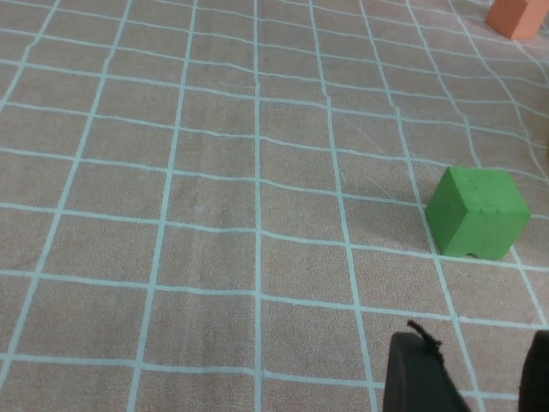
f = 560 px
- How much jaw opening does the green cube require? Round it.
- 5 cm, roughly.
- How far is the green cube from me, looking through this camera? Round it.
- The green cube sits about 26 cm away.
